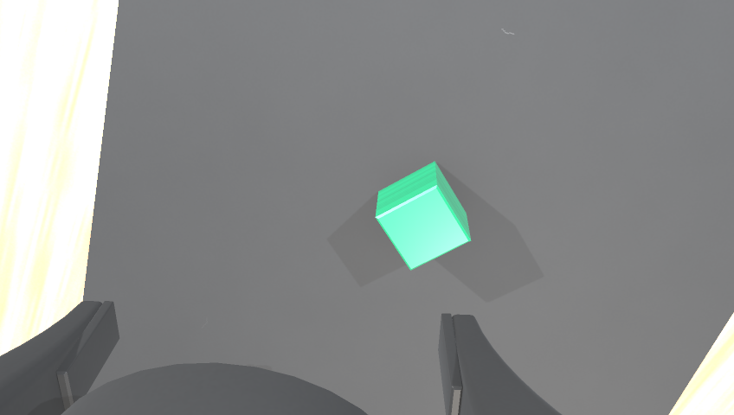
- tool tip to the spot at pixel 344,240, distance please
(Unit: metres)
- approximately 0.078 m
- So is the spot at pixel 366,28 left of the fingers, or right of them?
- right
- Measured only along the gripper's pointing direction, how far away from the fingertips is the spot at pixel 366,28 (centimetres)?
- approximately 7.6 cm
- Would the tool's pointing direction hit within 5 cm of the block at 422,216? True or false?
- true
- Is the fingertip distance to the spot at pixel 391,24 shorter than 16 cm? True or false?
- true
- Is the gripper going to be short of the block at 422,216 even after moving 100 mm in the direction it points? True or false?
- false
